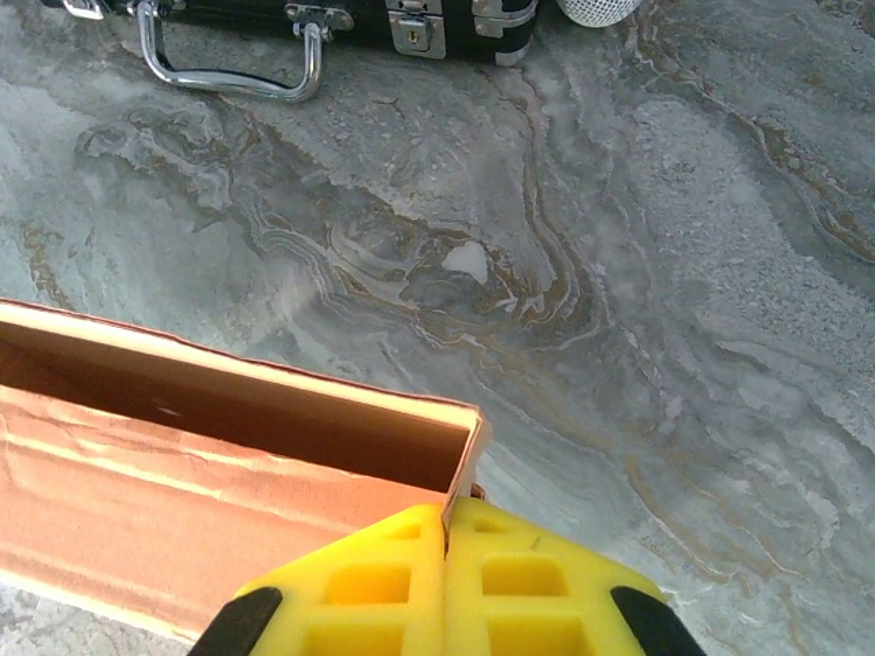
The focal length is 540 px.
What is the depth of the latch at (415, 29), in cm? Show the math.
Physical size ≈ 2.5 cm
Edge pixels: (391, 29), (443, 29)
Size in pixels = 443 - 391 = 52 px
Distance = focal length * physical size / size in pixels = 540 * 2.5 / 52 = 26.0 cm
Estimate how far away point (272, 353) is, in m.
0.23
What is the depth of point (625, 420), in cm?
21.0
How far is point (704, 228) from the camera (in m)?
0.23
